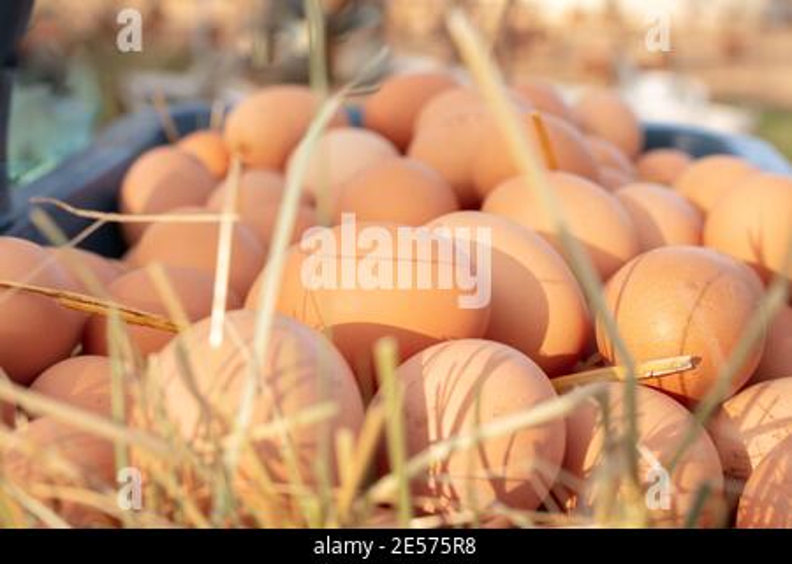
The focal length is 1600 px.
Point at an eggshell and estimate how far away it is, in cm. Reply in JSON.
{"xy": [374, 298], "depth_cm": 39.2}
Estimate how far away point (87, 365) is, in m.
0.40
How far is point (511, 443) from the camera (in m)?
0.35
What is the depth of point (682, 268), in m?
0.41
